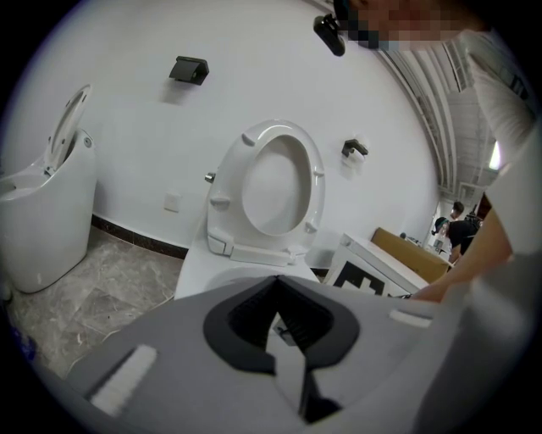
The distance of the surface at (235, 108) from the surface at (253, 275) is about 0.766 m.
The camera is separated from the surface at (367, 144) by 0.708 m.
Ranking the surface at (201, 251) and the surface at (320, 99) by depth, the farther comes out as the surface at (320, 99).
